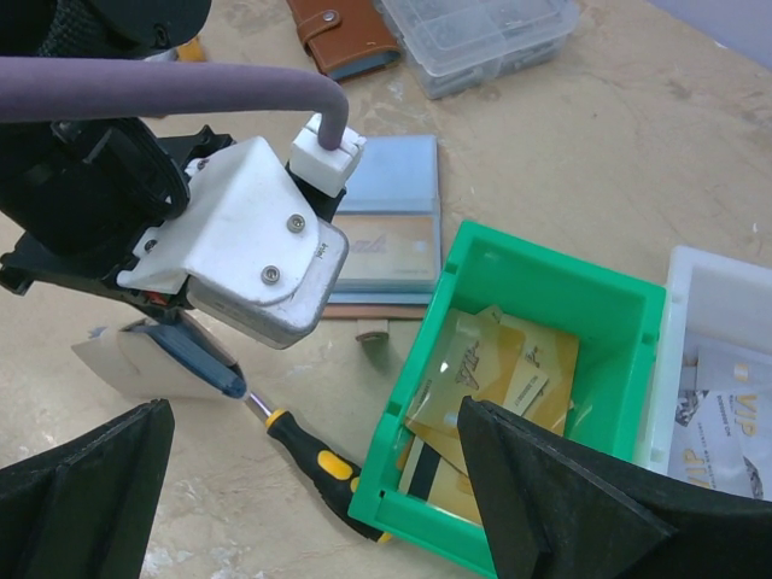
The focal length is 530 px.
Are my finger tips less than 900 mm off from the card wallet? (yes/no)
yes

Does the end effector have to travel left to line up with the green bin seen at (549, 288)? (yes/no)
no

How much left-right adjustment before the fingers are lined up with the screwdriver? [mm] A rough figure will do.
Looks like 8 mm to the right.

Is the screwdriver beyond where the jaws end up after a 30 mm advance along their pointing direction? (yes/no)
yes

Depth to the green bin, please. [mm] A rough figure will do.
About 319 mm from the camera.

